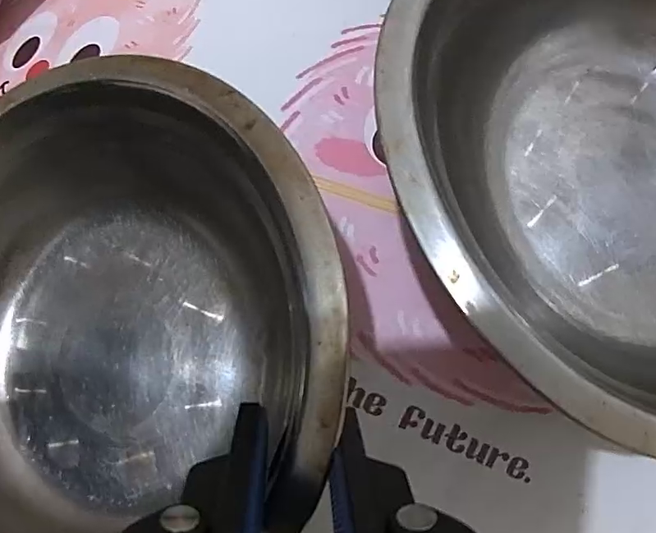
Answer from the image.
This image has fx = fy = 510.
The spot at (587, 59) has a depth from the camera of 16.9 cm.
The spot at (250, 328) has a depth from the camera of 15.3 cm.
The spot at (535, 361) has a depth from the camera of 10.0 cm.
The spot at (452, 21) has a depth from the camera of 13.9 cm.
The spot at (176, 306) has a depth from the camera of 16.1 cm.
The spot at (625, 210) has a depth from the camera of 15.5 cm.
